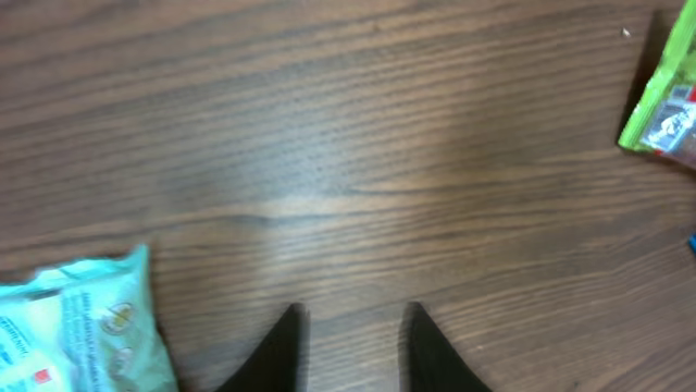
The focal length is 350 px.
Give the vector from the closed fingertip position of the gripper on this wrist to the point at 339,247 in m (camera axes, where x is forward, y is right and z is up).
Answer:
(0.111, -0.005, 0.005)

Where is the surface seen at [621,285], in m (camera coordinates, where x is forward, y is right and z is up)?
(0.261, 0.202, -0.066)

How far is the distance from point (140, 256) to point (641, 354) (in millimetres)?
342

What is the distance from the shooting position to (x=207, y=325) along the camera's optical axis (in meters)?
0.182

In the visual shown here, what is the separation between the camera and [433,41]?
24.0 cm

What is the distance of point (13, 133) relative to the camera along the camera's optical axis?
0.169 meters

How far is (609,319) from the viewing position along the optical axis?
254 mm

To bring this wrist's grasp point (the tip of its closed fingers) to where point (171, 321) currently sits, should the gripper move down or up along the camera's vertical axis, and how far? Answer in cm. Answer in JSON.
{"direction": "down", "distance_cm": 2.9}

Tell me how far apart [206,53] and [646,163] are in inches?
13.20

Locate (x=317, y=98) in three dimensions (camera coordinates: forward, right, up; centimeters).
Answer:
(21.3, -2.0, 6.0)

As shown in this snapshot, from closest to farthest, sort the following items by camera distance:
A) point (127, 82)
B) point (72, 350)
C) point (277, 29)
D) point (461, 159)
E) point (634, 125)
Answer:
point (72, 350) → point (127, 82) → point (277, 29) → point (461, 159) → point (634, 125)

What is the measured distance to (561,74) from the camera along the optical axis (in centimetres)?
26.8

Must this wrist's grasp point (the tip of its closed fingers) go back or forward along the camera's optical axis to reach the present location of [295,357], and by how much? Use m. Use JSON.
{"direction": "back", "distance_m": 0.018}

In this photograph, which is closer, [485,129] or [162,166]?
[162,166]

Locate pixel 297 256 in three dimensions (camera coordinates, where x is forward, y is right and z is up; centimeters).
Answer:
(19.9, -3.0, -3.3)

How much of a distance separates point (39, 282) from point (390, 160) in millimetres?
192

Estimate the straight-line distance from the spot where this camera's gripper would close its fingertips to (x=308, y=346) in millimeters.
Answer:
113

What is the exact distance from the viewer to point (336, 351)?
7.83 inches

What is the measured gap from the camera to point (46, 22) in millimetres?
178

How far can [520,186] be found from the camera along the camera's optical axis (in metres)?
0.246

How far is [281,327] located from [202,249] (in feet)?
0.412

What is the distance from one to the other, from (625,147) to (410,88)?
18.6 centimetres

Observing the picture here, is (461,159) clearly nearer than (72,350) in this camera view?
No

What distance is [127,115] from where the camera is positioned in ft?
0.601

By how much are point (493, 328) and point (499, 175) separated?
0.101 metres

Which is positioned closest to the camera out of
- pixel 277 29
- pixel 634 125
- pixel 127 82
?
pixel 127 82

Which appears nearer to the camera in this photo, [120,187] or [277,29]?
[120,187]
